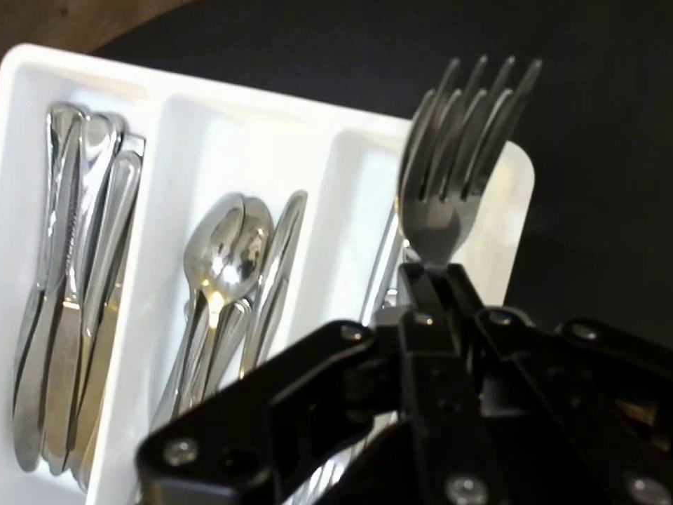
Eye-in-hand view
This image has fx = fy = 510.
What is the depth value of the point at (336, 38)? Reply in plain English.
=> The camera sees the point at (336, 38) at a depth of 292 mm.
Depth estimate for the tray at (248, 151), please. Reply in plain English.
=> The z-distance from the camera to the tray at (248, 151) is 304 mm.
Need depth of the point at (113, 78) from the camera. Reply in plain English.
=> From the viewpoint of this photo, the point at (113, 78) is 277 mm away.
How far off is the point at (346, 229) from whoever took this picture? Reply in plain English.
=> The picture puts the point at (346, 229) at a depth of 293 mm.
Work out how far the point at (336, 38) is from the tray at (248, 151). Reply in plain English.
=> The real-world distance between the point at (336, 38) and the tray at (248, 151) is approximately 82 mm.
